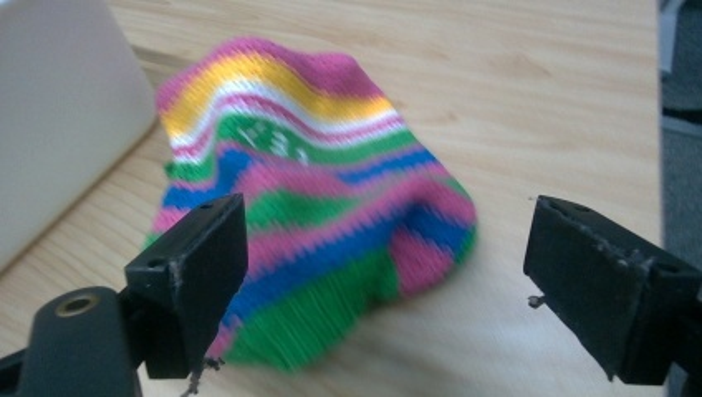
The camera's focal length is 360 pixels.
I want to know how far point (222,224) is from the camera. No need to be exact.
3 in.

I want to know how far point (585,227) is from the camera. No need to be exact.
3 in.

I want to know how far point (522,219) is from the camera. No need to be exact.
7 in.

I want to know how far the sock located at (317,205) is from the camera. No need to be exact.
6 in.

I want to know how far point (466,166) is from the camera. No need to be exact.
8 in.

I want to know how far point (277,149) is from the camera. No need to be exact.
6 in.

